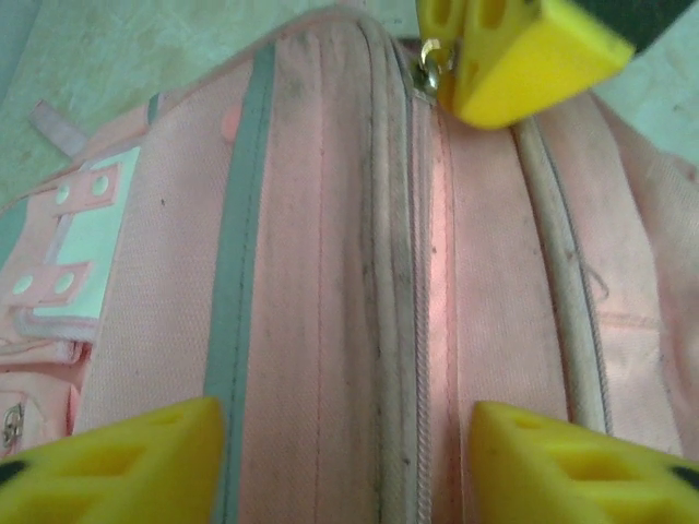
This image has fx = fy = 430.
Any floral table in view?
nope

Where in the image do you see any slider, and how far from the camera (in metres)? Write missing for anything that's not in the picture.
(435, 60), 0.120 metres

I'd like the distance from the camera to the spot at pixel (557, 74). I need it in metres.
0.100 metres

